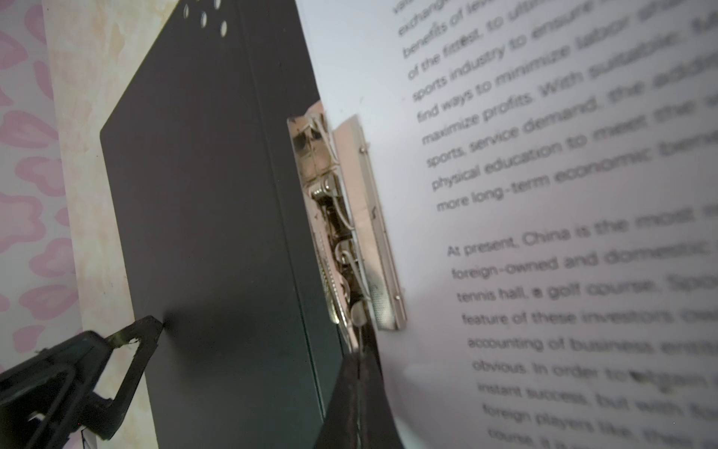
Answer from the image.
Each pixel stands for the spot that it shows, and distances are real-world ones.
[INFO] the spot at (513, 25) ↔ the spot at (460, 386) distance: 3.7in.
[INFO] the spot at (326, 180) depth: 3.8in.
[INFO] depth of the spot at (513, 25): 2.5in.
[INFO] measured distance the spot at (99, 194) to the spot at (482, 153): 15.0in.
[INFO] Euclidean the spot at (533, 40)–the spot at (200, 89): 6.5in.
